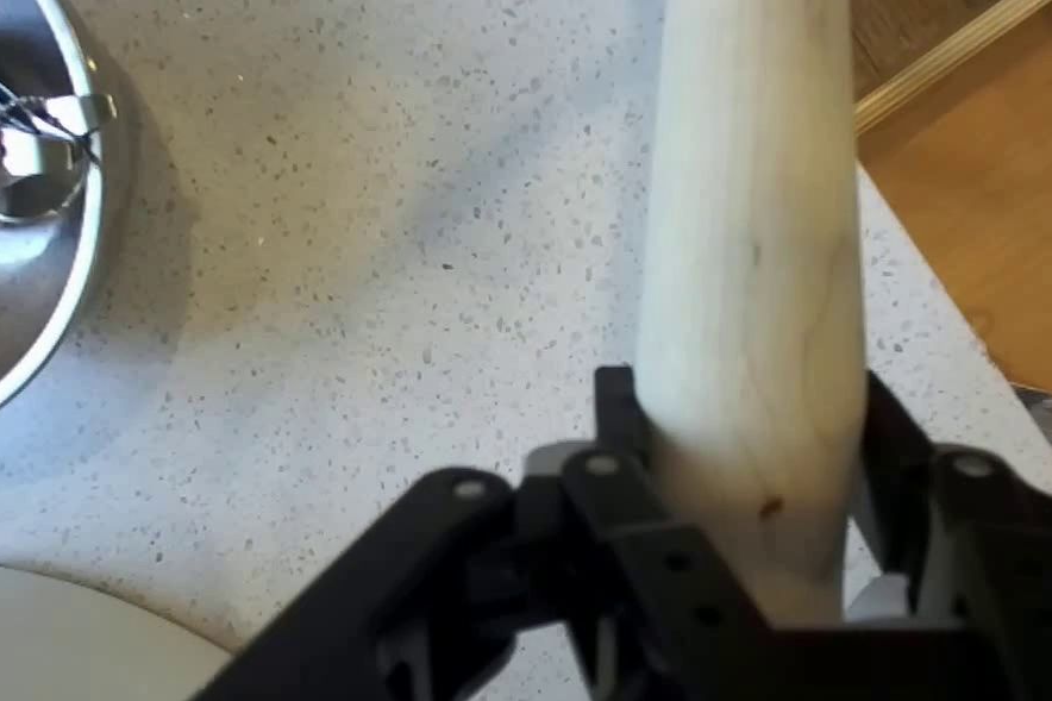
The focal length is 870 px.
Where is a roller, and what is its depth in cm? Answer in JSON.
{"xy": [758, 141], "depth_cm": 15.8}
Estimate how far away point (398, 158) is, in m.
0.329
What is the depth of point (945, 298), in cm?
31.9
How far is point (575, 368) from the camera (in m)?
0.336
